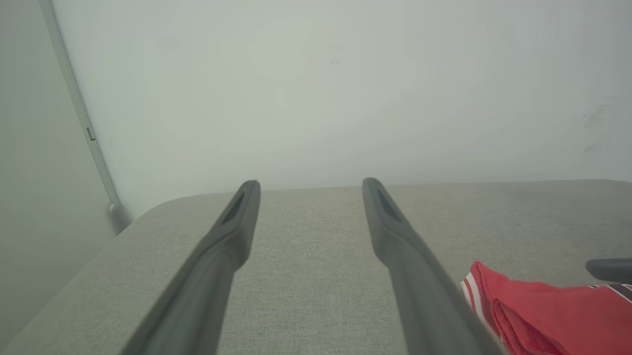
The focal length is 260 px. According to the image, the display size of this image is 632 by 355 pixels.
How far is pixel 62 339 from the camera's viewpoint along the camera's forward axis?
266mm

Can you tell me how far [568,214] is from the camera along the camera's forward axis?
1.326ft

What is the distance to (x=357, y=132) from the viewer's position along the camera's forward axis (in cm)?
69.1

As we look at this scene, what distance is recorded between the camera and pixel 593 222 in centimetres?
38.0

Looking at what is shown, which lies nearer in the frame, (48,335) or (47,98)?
(48,335)

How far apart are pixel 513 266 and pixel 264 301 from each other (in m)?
0.303

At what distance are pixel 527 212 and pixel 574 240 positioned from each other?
8.0cm

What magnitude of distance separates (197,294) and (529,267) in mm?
389

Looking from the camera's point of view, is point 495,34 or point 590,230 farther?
point 495,34

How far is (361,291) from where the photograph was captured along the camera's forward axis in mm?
294

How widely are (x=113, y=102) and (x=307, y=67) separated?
20.49 inches

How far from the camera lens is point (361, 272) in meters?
0.319

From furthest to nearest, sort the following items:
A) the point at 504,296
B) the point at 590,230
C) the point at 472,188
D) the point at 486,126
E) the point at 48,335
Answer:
1. the point at 486,126
2. the point at 472,188
3. the point at 590,230
4. the point at 48,335
5. the point at 504,296

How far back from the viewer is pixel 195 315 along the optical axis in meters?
0.060

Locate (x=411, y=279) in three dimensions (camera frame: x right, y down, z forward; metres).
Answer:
(0.024, 0.026, 0.065)

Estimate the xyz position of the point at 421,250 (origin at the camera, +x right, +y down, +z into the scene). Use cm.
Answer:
(2.9, 2.0, 7.0)

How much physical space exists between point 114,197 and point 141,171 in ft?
0.411

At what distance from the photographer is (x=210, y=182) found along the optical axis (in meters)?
0.766

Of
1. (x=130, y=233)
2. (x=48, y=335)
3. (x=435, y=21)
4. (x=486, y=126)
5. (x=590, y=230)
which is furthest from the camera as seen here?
(x=486, y=126)

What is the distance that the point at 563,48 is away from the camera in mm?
598

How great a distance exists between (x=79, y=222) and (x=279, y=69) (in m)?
0.645

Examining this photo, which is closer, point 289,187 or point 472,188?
point 472,188

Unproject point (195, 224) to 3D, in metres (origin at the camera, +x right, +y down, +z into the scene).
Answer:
(-0.204, 0.080, 0.445)
